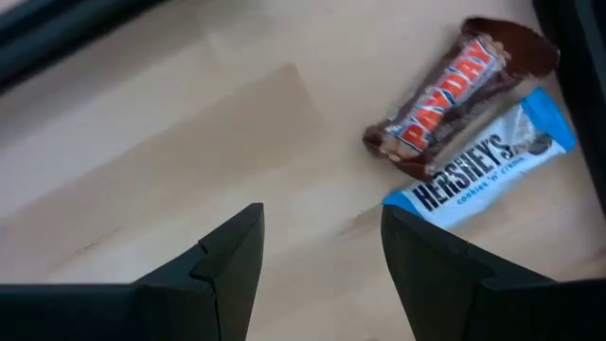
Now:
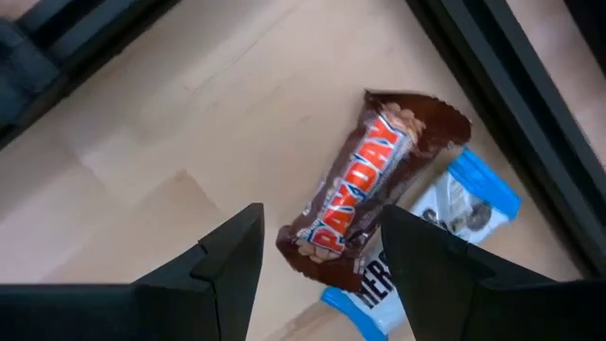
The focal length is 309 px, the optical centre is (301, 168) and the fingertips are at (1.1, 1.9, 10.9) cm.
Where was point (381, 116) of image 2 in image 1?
[477, 40]
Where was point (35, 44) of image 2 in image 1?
out of view
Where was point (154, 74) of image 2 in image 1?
out of view
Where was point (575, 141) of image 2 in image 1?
out of view
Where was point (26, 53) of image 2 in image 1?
out of view
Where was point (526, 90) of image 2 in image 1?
out of view
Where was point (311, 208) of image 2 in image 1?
[399, 113]
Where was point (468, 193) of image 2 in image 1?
[532, 125]
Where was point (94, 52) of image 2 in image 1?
out of view
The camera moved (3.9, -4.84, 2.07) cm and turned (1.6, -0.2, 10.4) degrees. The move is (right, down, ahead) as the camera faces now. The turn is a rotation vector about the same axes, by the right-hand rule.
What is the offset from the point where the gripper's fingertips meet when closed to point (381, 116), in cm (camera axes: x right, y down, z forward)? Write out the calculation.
Match in image 1: (477, 40)
Lens distortion: small
Corrected for the turn = (477, 40) rotated by (-1.6, 0.2, -10.4) degrees = (451, 20)
Parallax in y = 20 - 116 = -96 px
Pixels from centre = 20 - 168 = -148 px
Depth = (focal length * move down - pixels from centre * move ahead) / parallax = (309 * (-4.84) - (-148) * 2.07) / (-96) = (-1495.56 - (-306.36)) / (-96) = -1189.2 / (-96) = 12.4 cm
Right of the camera = (x - centre x) * depth / focal length = (381 - 301) * 12.4 / 309 = 3.2 cm
Down from the camera = (y - centre y) * depth / focal length = (116 - 168) * 12.4 / 309 = -2.1 cm
From the fingertips = (right, down, depth) - fingertips = (3.2, -2.1, 12.4) - (1.1, 1.9, 10.9) = (2.1, -4.0, 1.5) cm
Is that point where the fingertips would close? no
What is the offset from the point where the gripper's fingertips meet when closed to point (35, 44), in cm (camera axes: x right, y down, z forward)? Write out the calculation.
Match in image 1: out of view, so can't triangulate
Estimated depth ≈ 10.3 cm
Right of the camera = (x - centre x) * depth / focal length = (35 - 301) * 10.3 / 309 = -8.9 cm
Down from the camera = (y - centre y) * depth / focal length = (44 - 168) * 10.3 / 309 = -4.1 cm
From the fingertips = (right, down, depth) - fingertips = (-8.9, -4.1, 10.3) - (1.1, 1.9, 10.9) = (-10.0, -6.0, -0.6) cm
Is that point where the fingertips would close? no
